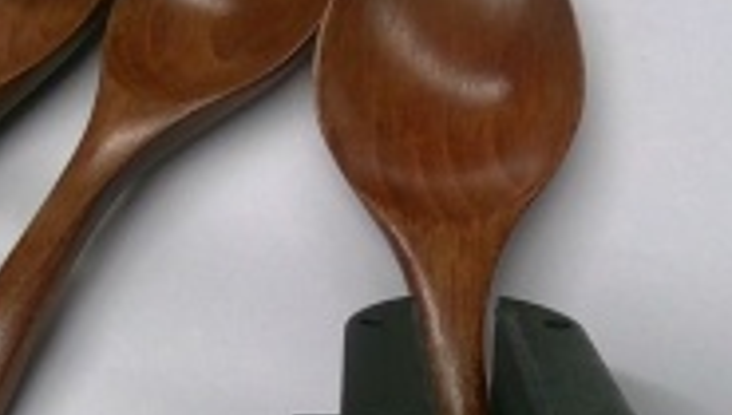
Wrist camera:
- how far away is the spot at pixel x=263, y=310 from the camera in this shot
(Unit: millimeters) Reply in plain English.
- The distance from the camera to the spot at pixel x=263, y=310 is 133 mm.
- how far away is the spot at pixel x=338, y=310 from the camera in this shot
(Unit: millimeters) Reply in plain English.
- The distance from the camera to the spot at pixel x=338, y=310 is 129 mm.
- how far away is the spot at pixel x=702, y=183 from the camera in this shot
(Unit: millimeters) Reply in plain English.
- The distance from the camera to the spot at pixel x=702, y=183 is 135 mm.
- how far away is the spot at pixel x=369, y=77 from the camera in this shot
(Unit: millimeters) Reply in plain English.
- The distance from the camera to the spot at pixel x=369, y=77 is 129 mm.
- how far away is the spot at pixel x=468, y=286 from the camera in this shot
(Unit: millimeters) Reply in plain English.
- The distance from the camera to the spot at pixel x=468, y=286 is 103 mm.
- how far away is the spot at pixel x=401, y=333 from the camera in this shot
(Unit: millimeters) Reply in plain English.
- The distance from the camera to the spot at pixel x=401, y=333 is 94 mm.
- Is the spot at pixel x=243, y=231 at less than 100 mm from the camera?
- No.
